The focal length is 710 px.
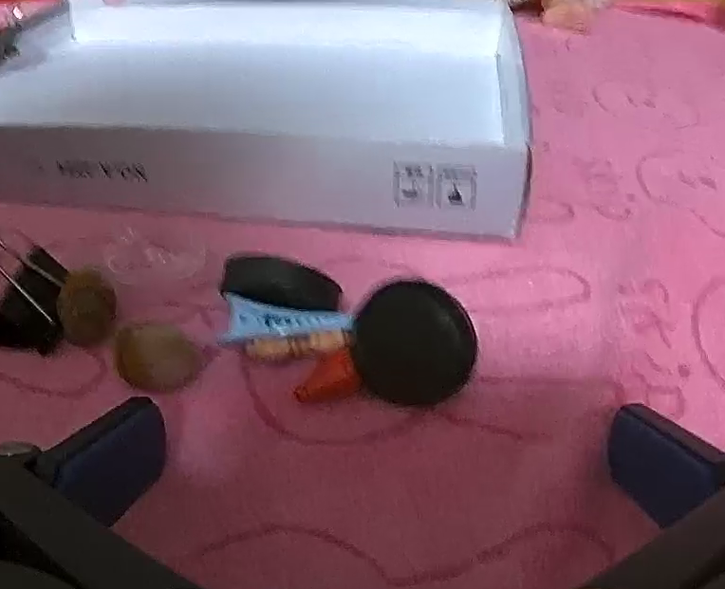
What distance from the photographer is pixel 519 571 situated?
13.8 centimetres

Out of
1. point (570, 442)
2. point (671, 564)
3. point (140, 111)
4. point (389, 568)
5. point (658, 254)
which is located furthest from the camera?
point (140, 111)

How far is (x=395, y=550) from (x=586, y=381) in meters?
0.074

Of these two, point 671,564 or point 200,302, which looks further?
point 200,302

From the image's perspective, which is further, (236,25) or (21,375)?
(236,25)

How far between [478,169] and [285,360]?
8.9cm

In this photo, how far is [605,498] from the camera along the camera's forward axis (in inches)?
5.96

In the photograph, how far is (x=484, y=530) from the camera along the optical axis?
0.147 meters

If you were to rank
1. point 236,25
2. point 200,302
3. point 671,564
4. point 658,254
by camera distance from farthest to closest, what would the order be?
point 236,25 > point 658,254 > point 200,302 > point 671,564

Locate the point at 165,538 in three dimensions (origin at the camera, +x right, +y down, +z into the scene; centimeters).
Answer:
(-4.3, 5.4, 14.5)

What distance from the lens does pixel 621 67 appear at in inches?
16.38

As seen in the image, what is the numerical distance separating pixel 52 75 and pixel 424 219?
27.3cm

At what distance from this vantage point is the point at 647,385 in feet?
0.597

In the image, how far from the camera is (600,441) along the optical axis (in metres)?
0.166

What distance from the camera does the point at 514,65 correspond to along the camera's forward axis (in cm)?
31.3

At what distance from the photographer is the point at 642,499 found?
119 mm

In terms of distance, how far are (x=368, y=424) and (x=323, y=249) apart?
3.11 inches

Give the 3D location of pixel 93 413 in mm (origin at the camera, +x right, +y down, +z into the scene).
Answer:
(-70, 32, 174)

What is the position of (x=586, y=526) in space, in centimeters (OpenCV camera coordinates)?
(4.9, 5.2, 14.5)

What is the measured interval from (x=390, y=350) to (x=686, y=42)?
1.438 feet

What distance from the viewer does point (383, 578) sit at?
0.138 meters

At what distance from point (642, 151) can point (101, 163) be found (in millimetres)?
236

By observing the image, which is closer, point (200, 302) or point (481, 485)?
point (481, 485)
